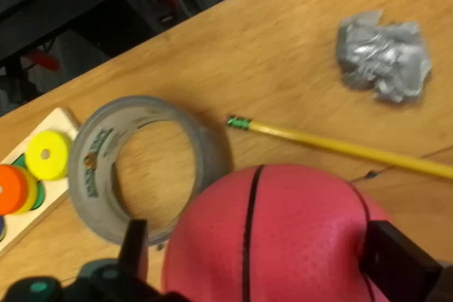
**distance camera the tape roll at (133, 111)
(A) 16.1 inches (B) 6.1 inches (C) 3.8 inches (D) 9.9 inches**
D

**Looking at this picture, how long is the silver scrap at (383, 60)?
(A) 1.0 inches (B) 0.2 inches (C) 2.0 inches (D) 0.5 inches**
C

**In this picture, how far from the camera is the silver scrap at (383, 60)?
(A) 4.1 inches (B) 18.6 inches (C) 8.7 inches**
C

